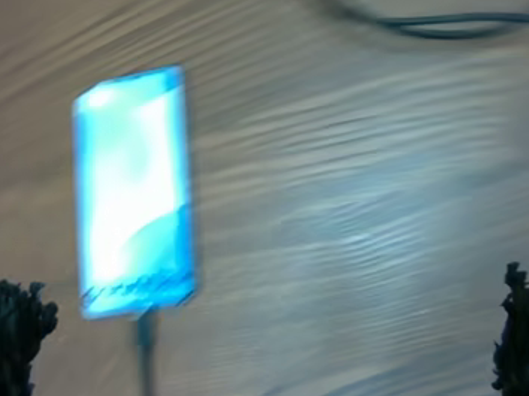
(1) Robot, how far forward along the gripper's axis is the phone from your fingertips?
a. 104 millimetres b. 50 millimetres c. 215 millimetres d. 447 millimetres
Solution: c
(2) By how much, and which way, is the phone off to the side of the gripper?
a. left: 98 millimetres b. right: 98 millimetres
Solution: a
